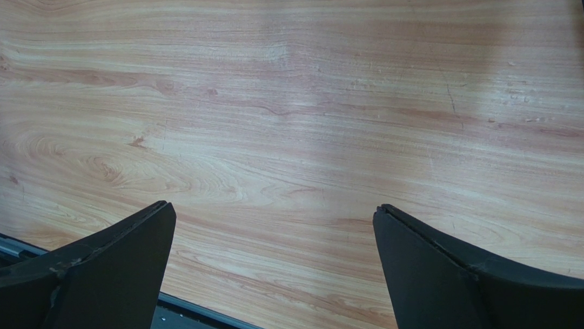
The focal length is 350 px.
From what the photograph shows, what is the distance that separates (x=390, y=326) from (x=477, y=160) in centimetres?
17.2

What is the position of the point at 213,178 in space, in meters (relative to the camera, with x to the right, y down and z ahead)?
(-0.074, 0.013, 0.323)

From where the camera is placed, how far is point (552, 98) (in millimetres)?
206

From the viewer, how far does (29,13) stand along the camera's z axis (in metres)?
0.328

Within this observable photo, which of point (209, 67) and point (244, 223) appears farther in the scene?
point (244, 223)

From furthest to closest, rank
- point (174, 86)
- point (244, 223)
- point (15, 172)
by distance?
point (15, 172) > point (244, 223) > point (174, 86)

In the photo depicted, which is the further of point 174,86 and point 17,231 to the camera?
point 17,231

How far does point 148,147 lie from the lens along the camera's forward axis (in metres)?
0.339

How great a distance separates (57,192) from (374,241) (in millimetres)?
397

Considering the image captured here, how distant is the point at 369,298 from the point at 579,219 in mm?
164

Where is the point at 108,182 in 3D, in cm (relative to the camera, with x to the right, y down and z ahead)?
(-20.9, 2.1, 38.4)

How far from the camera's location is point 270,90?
0.267 meters

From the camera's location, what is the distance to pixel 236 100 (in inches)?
11.06

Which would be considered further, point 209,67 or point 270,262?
point 270,262

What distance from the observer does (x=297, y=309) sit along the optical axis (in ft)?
1.146

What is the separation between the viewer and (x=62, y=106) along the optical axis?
1.191ft

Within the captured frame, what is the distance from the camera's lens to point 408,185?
0.257m

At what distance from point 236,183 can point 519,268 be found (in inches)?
10.05

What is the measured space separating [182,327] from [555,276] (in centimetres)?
45.3

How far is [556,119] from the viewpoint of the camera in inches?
8.23

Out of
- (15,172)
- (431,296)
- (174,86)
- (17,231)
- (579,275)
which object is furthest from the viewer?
(17,231)

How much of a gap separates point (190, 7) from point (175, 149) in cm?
12.8

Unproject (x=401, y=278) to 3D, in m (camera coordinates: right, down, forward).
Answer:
(0.037, 0.038, 0.118)
